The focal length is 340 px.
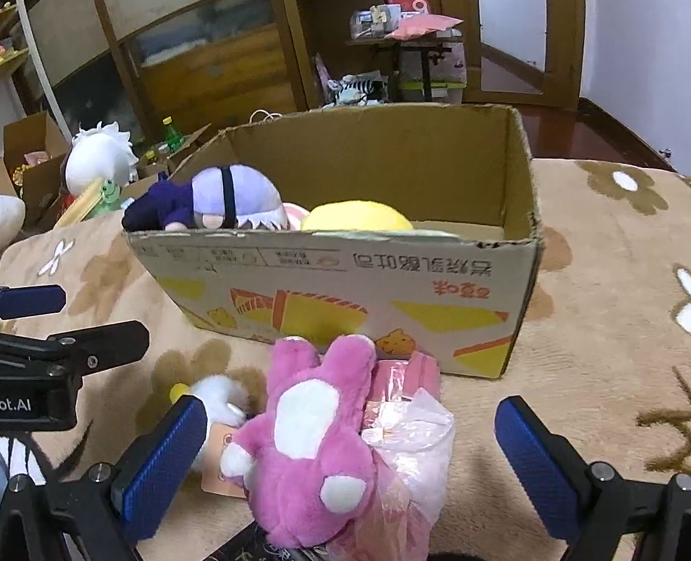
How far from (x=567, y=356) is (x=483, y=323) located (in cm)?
8.9

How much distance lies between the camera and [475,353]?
0.172 m

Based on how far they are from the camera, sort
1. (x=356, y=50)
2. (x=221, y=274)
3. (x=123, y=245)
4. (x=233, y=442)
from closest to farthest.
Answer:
(x=233, y=442) → (x=221, y=274) → (x=123, y=245) → (x=356, y=50)

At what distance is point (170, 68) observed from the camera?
1.079 meters

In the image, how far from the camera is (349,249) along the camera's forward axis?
14.0 cm

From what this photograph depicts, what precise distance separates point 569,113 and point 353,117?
2.076m

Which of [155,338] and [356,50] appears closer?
[155,338]

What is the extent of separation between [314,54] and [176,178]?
1.176m

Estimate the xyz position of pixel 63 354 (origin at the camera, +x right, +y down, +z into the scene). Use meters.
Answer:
(-0.102, 0.025, 0.090)

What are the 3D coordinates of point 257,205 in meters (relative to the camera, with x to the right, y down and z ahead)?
(-0.054, -0.047, 0.206)

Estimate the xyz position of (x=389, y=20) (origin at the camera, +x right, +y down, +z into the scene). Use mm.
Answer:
(144, -888, 917)

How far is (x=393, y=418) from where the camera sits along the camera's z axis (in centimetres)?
16.6

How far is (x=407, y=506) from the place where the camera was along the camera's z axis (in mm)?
132

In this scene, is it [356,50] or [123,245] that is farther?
[356,50]

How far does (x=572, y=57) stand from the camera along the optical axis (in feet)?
4.336

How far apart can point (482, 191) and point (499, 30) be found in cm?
186.3

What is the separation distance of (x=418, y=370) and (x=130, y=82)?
1514 mm

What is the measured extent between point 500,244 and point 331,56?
1.420m

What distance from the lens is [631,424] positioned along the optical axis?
14.1 centimetres

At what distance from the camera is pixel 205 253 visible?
17.4cm

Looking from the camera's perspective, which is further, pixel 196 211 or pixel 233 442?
pixel 196 211

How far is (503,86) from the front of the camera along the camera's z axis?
1.613 meters

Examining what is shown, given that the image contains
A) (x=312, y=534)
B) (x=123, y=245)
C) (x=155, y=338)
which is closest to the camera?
(x=312, y=534)
